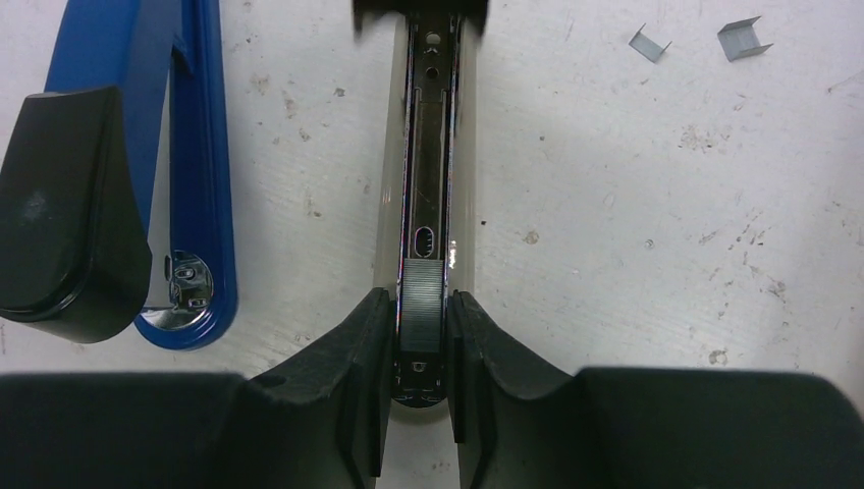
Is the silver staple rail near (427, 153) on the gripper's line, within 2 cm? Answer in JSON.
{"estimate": false}

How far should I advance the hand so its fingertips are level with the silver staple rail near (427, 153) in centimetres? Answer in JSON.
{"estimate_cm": 3.0}

